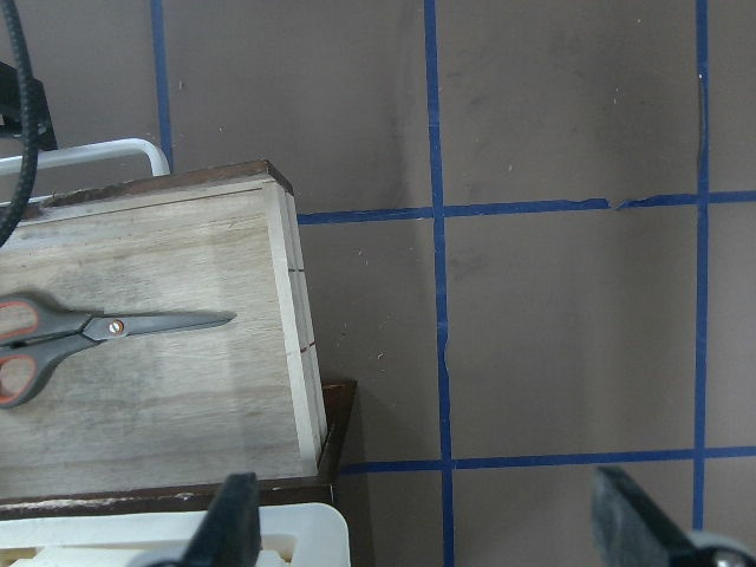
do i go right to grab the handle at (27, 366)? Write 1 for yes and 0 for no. 0
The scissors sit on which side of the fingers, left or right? left
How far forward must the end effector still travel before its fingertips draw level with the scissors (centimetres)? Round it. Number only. 22
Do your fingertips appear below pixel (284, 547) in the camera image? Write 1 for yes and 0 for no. 0
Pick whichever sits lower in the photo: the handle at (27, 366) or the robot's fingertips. the robot's fingertips
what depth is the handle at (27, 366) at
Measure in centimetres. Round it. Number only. 39
